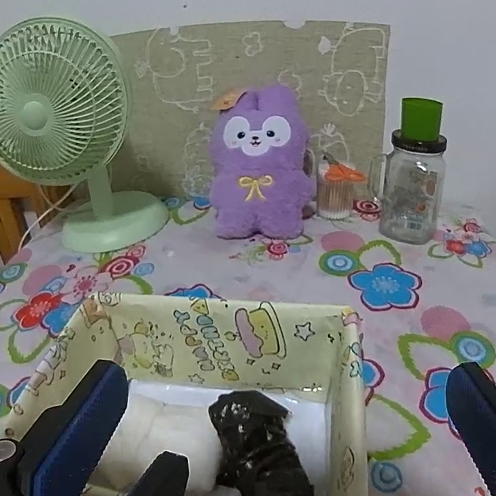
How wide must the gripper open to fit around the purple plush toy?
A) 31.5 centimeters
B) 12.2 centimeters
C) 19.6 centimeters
B
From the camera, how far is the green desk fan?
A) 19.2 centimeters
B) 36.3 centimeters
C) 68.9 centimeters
B
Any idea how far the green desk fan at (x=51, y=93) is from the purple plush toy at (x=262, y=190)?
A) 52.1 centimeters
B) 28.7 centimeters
B
